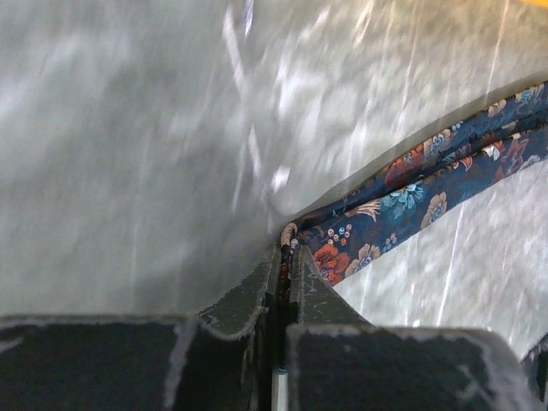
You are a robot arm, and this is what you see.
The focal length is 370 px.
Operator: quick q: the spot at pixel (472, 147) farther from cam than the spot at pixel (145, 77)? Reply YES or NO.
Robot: YES
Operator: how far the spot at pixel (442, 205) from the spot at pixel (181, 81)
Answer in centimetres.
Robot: About 15.0 cm, straight-line.
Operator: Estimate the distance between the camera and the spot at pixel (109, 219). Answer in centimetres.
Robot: That's 12.0 cm.
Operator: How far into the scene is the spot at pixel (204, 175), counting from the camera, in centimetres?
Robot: The spot at pixel (204, 175) sits about 13.3 cm away.
